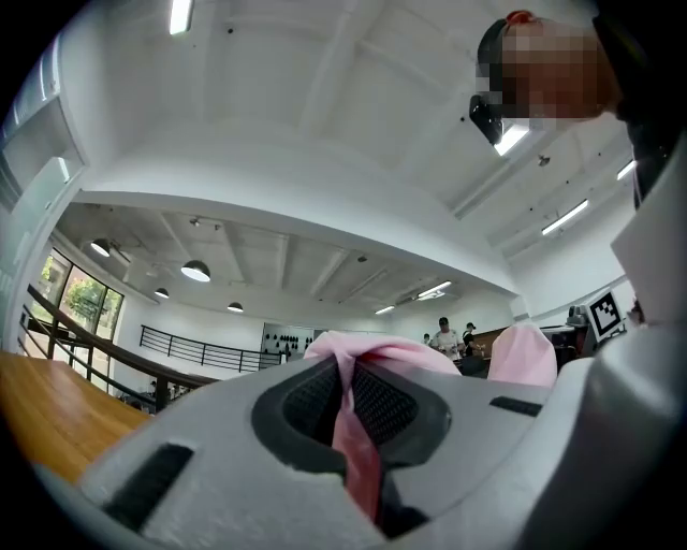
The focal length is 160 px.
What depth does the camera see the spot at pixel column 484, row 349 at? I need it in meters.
Approximately 3.67 meters
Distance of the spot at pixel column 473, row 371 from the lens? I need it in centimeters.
Approximately 120 centimeters
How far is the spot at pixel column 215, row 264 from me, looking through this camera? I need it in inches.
Approximately 186 inches
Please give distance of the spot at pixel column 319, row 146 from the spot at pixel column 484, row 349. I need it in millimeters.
Approximately 6365 millimeters
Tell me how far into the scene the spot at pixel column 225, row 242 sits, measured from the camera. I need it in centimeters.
Approximately 373 centimeters
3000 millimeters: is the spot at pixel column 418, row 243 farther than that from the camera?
Nope
